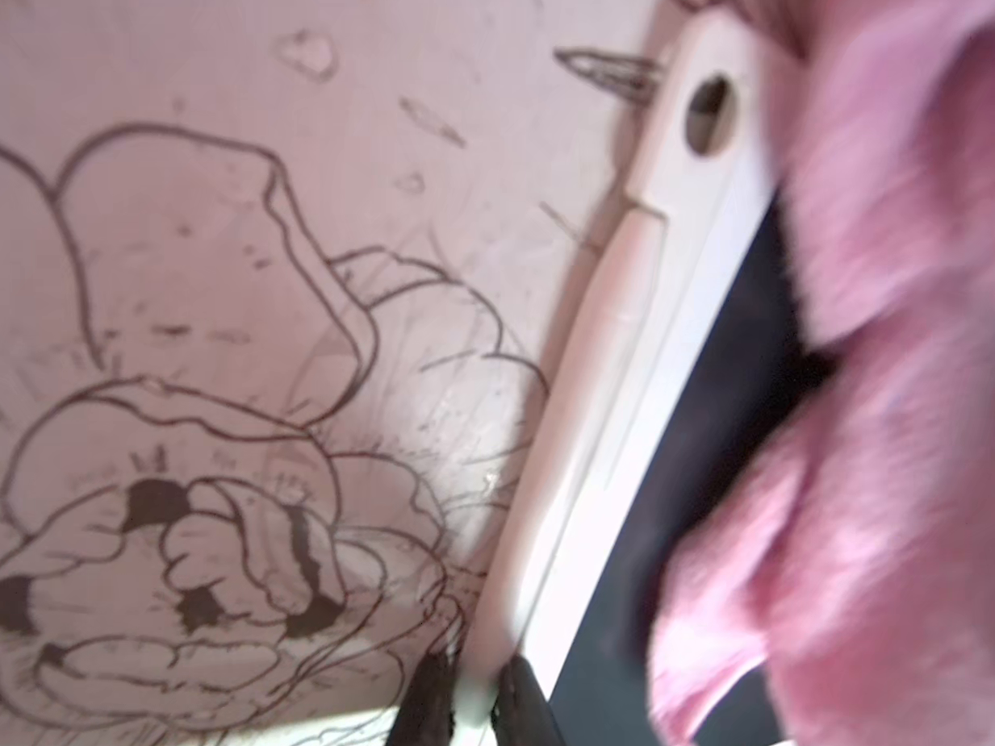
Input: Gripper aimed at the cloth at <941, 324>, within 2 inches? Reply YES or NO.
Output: NO.
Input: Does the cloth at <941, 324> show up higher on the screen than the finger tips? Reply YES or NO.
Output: YES.
